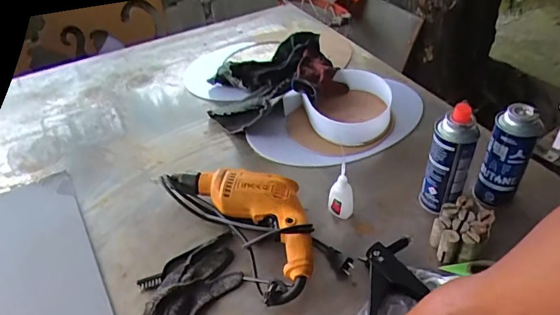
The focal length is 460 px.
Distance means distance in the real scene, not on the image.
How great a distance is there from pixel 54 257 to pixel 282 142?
17.98 inches

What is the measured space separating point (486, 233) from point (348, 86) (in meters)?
0.481

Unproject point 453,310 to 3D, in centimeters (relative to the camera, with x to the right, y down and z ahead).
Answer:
(13.7, 12.1, 36.3)

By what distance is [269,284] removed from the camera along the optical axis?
65.2 centimetres

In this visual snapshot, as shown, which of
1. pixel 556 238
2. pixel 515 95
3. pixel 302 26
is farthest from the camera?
pixel 515 95

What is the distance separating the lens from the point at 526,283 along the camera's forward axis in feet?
1.006

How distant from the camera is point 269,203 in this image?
73.7cm

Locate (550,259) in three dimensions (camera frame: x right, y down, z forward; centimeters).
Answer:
(17.3, 6.6, 29.4)

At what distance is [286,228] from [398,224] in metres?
0.205

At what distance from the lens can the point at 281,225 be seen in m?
0.716

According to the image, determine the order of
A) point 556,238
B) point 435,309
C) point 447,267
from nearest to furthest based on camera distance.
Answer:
point 556,238, point 435,309, point 447,267

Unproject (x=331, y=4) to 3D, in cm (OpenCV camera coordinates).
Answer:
(20.2, -60.3, 180.5)

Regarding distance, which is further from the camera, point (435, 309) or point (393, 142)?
point (393, 142)

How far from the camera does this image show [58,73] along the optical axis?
46.19 inches

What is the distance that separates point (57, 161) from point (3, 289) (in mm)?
284

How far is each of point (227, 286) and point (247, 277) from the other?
0.034m

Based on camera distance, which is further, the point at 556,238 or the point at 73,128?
the point at 73,128

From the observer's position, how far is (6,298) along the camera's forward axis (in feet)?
2.273

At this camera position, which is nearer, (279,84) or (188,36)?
(279,84)

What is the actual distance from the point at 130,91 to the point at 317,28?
0.484 meters

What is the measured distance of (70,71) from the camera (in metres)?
1.179

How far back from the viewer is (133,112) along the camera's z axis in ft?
3.371

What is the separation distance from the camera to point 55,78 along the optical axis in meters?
1.159
